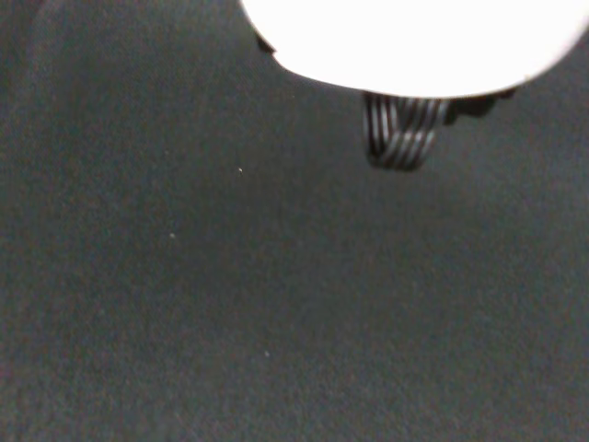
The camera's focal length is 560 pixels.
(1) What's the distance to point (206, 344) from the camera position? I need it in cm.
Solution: The camera is 16.6 centimeters from point (206, 344).
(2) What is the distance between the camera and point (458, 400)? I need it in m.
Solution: 0.167 meters from the camera.
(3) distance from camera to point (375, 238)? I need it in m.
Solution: Approximately 0.172 meters.
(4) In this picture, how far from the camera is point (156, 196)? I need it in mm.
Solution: It's 171 millimeters away.
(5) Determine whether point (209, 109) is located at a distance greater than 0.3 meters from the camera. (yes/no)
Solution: No.
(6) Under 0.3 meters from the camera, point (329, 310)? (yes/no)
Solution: Yes.
